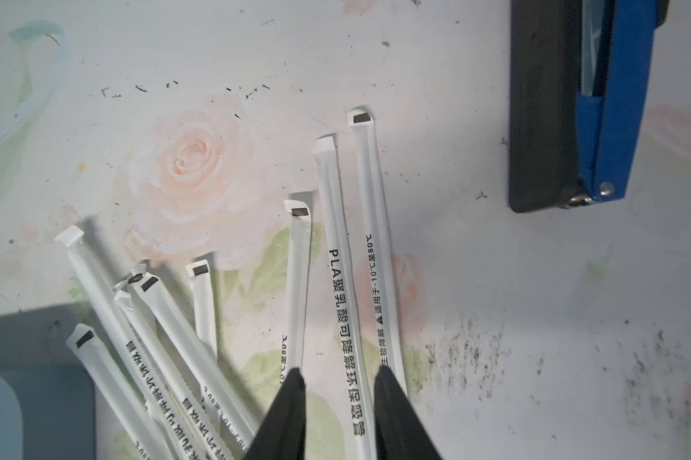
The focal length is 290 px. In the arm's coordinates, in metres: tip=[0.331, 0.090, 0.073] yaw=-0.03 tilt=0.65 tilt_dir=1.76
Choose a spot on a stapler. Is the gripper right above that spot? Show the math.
Stapler: at (588, 1)
Spot straight below the gripper: (353, 334)
Error right in the picture ≈ 0.119 m
Error up in the picture ≈ 0.156 m
Picture right, in the arm's axes = (cos(yaw), sin(yaw)) = (cos(-0.03), sin(-0.03)) = (1.000, -0.030)
Picture up, in the arm's axes = (-sin(yaw), cos(yaw)) = (0.030, 1.000)
Move = error right × picture right + error up × picture up = 0.119 × (1.000, -0.030) + 0.156 × (0.030, 1.000) = (0.124, 0.152) m
Target = tip + move = (0.331, 0.090) + (0.124, 0.152) = (0.455, 0.242) m
Length of the move = √(0.124² + 0.152²) = 0.196 m
Lined up (within 0.02 m)? 0.196 ≥ 0.02, so no
